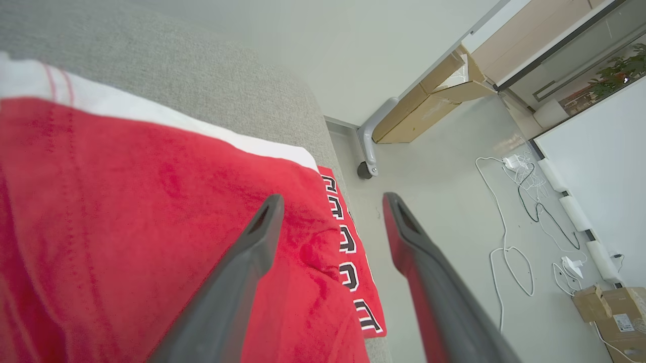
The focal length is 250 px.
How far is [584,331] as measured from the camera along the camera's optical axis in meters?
1.346

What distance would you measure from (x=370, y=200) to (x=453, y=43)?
21.56 inches

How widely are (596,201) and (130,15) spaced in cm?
342.2

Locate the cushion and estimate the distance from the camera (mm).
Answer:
(151,66), 205 mm

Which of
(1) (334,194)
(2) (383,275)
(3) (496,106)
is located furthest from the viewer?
(3) (496,106)

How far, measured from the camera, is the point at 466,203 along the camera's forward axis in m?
1.290

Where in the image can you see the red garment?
(126, 211)

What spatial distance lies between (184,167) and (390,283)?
73.3 cm

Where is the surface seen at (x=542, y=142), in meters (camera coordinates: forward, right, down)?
(2.708, 2.469, -0.413)

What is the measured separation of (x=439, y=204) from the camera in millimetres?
1153

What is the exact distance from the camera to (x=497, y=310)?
39.07 inches

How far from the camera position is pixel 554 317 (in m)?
1.222

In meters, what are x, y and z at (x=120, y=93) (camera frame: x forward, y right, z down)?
(0.176, -0.146, -0.063)

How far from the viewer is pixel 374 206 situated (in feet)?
2.990

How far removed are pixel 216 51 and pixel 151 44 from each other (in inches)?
2.54

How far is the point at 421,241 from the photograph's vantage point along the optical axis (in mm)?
82

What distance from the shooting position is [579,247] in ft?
6.552

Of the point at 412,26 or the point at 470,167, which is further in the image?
the point at 470,167

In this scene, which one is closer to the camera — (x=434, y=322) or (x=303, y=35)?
(x=434, y=322)
